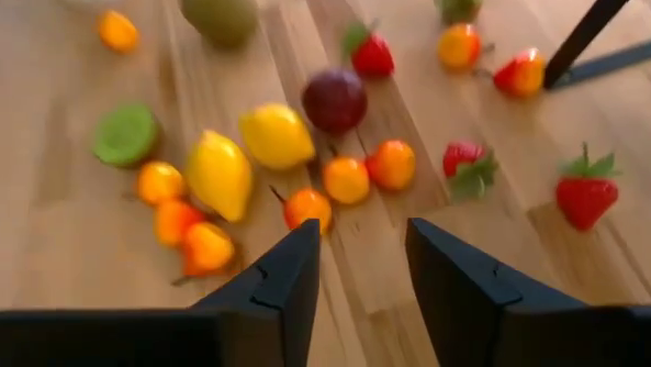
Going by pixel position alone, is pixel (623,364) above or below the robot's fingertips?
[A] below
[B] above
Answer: A
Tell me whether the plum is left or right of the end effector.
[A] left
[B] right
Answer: A
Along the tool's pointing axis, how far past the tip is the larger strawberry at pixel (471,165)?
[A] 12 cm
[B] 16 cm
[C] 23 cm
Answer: A
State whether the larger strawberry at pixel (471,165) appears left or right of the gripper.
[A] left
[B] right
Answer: B
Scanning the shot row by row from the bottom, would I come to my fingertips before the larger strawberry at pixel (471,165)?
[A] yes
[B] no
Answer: A
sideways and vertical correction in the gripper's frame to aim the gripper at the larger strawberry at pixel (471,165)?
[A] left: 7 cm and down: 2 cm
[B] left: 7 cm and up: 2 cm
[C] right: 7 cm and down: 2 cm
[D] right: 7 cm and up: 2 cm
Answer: C
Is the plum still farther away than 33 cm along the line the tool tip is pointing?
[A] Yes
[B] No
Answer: B
